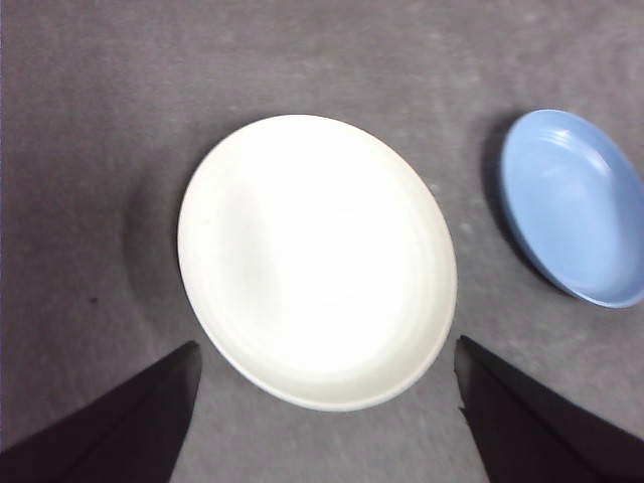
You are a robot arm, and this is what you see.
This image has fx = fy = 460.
the white plate near x=316, y=251 sideways distance from gripper (centimetres) = left: 1
lateral correction for the blue plate near x=571, y=188 = right
